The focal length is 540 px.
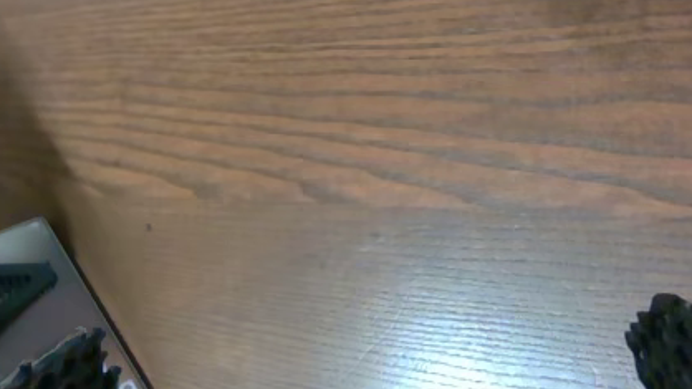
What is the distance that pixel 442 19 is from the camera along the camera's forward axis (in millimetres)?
280

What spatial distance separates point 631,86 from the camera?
24.4 cm

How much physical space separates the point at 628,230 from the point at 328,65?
17.9cm

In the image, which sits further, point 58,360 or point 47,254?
point 47,254

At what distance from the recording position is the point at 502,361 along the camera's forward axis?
275mm

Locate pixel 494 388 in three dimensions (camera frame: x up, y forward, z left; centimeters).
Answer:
(-9.8, 27.8, -7.6)

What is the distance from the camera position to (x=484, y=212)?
27.6 centimetres

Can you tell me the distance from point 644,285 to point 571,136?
2.99 inches

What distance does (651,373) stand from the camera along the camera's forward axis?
8.2 cm

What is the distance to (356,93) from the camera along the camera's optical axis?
0.303m

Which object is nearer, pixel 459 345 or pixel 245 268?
pixel 459 345

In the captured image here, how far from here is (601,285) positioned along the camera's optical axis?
25.4cm

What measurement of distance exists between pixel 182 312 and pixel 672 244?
28.8 centimetres

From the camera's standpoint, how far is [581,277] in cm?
25.8

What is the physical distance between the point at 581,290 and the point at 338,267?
5.08 inches

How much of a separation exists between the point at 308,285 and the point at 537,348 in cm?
13.0

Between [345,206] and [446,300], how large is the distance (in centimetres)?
7.6

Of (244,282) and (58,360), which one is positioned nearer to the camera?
(58,360)

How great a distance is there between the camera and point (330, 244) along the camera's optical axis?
0.314 metres

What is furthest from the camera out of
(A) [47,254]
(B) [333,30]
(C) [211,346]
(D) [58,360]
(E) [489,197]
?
(A) [47,254]

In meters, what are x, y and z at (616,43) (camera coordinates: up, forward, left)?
(0.071, 0.246, -0.127)

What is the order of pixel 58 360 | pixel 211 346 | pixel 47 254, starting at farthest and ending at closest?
pixel 47 254 → pixel 211 346 → pixel 58 360

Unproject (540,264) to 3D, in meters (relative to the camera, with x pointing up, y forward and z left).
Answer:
(-0.034, 0.265, -0.096)
